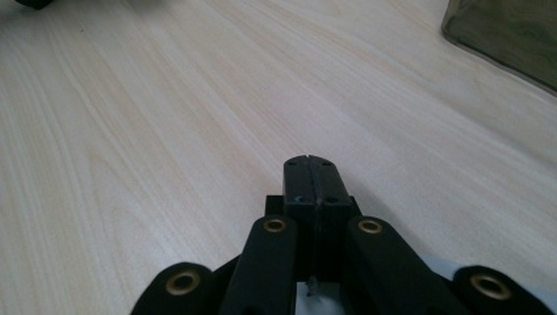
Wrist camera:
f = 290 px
Prompt: The spot at pixel [290, 67] is how far from the camera? (Unit: centimetres) Tell me briefly.
Response: 16.3 cm, roughly.

Prompt: Please tell me the depth of the bin seen at [509, 33] as seen from the camera. (Unit: centimetres) Answer in a sentence.
Response: Its depth is about 12.3 cm.

Prompt: How far away from the viewer does the spot at pixel [243, 50] sit? (Unit: centimetres) Tell me briefly.
Response: 17.7 cm.

